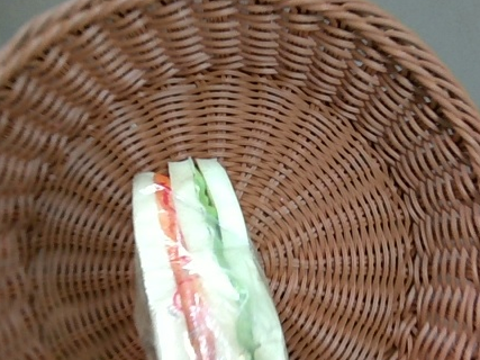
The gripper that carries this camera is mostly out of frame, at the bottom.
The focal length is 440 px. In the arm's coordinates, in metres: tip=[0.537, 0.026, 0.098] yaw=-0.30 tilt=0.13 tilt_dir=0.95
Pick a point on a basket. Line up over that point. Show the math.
Basket: at (360, 156)
Where the gripper would land: (210, 358)
Gap right in the image ≈ 0.084 m
Gap up in the image ≈ 0.084 m
Image right, in the arm's axes = (cos(yaw), sin(yaw)) = (cos(-0.30), sin(-0.30)) = (0.955, -0.296)
Image up, in the arm's axes = (-sin(yaw), cos(yaw)) = (0.296, 0.955)
Move = gap right · image right + gap up · image up = 0.084 · (0.955, -0.296) + 0.084 · (0.296, 0.955) = (0.105, 0.055) m
Target = tip + move = (0.537, 0.026) + (0.105, 0.055) = (0.642, 0.081) m
Distance to move = √(0.105² + 0.055²) = 0.119 m
Already lined up (within 0.02 m)? 0.119 ≥ 0.02, so no
